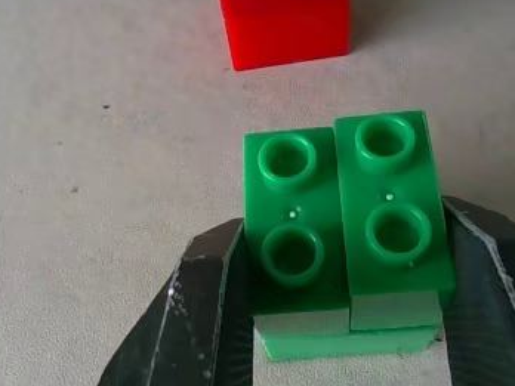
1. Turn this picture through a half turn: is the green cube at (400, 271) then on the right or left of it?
left
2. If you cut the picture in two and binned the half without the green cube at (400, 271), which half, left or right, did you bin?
left
